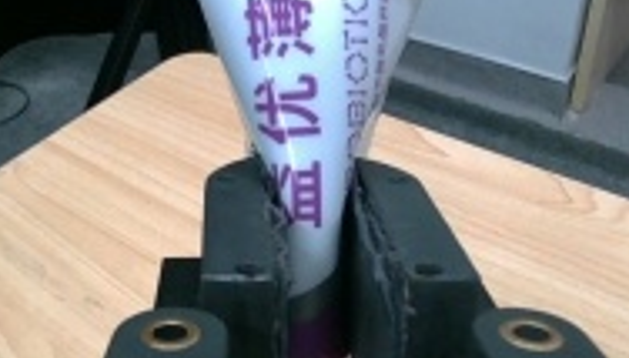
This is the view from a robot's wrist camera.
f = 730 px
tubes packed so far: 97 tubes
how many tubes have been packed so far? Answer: 97 tubes
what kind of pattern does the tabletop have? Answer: it has a light wood grain pattern.
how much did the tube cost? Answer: i can't tell the price from this photo.
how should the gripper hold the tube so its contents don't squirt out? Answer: gently, without squeezing hard
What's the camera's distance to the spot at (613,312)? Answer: about 1.1 ft
